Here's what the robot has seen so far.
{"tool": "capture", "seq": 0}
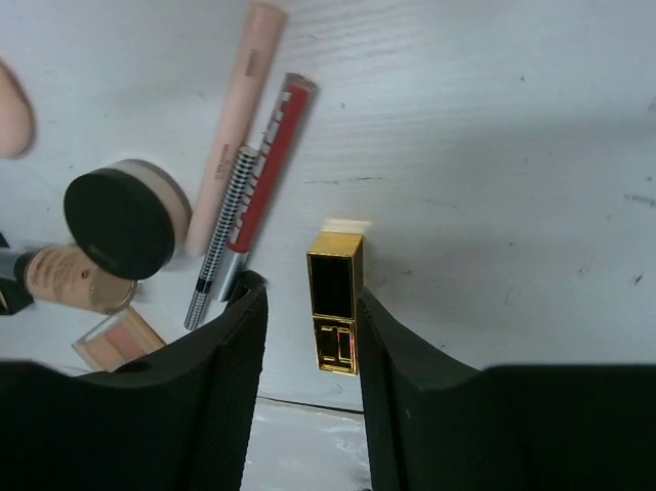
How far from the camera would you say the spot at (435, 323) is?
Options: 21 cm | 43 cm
21 cm
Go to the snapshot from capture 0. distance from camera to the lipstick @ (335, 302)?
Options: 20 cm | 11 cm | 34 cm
20 cm
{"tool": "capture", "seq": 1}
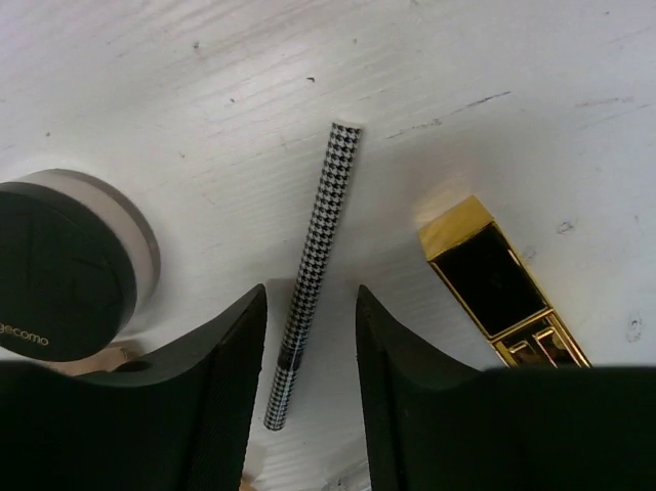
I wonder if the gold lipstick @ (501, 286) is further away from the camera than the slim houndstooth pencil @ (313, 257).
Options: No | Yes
No
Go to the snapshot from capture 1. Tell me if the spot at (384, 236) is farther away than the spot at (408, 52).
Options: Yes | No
Yes
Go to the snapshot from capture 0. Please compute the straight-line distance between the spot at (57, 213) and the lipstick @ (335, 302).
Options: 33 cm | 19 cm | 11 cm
19 cm
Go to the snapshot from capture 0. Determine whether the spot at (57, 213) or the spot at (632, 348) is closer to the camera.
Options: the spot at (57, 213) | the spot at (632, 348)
the spot at (632, 348)
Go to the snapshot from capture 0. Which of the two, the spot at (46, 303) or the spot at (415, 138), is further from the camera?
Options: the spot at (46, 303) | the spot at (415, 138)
the spot at (46, 303)
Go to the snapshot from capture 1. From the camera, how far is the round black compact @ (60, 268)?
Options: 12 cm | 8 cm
12 cm
